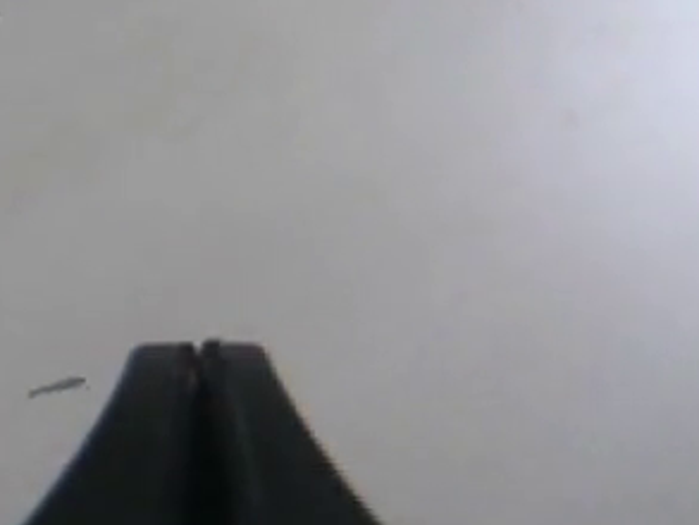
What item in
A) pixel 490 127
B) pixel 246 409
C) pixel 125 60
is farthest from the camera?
pixel 490 127

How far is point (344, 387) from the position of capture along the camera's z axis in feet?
0.998

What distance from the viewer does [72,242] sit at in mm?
292

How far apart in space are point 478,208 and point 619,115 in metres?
0.068

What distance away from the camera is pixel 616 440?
1.081 ft

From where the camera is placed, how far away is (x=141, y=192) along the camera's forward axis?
0.306 meters

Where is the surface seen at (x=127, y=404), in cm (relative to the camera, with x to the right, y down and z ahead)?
(-1.9, 1.2, 10.1)

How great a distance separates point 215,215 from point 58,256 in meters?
0.045

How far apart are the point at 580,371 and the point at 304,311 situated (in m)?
0.079

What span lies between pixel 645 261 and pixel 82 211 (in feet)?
0.545

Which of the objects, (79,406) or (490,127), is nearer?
(79,406)

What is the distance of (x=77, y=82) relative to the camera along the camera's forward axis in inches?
12.27

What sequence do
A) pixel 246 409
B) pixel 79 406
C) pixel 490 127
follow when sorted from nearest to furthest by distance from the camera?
1. pixel 246 409
2. pixel 79 406
3. pixel 490 127

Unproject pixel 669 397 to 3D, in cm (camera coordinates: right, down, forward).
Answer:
(8.5, 3.5, 34.2)

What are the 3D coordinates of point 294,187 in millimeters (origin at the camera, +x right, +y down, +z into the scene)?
(-15, -20, 324)

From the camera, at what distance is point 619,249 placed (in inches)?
14.11

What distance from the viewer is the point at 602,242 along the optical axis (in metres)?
0.357

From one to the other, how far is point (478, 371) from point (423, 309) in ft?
0.069

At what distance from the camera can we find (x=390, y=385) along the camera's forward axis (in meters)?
0.310

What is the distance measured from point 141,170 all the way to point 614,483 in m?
0.145

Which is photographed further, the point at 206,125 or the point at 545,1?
the point at 545,1

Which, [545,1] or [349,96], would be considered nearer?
[349,96]

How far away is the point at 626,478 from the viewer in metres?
0.325
